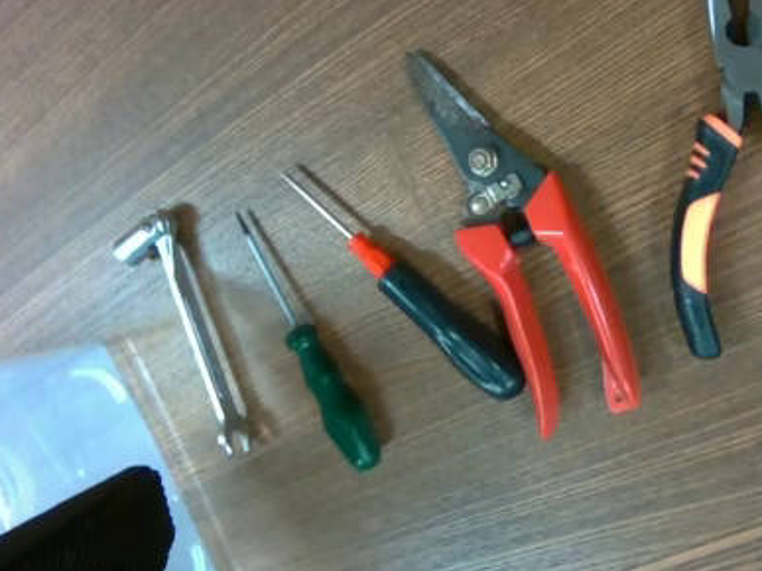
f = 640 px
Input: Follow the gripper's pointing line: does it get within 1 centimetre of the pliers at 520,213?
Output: No
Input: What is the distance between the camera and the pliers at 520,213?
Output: 26.1 centimetres
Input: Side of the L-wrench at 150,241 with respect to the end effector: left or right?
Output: Left
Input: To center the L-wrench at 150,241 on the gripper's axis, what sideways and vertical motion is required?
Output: Left: 16.7 centimetres and down: 5.0 centimetres
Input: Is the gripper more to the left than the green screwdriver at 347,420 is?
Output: No
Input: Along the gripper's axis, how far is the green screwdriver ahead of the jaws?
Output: 16.4 centimetres
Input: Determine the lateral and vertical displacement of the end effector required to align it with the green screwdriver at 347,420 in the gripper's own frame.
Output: Left: 6.1 centimetres and down: 11.3 centimetres
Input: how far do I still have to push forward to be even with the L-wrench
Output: 22.5 centimetres
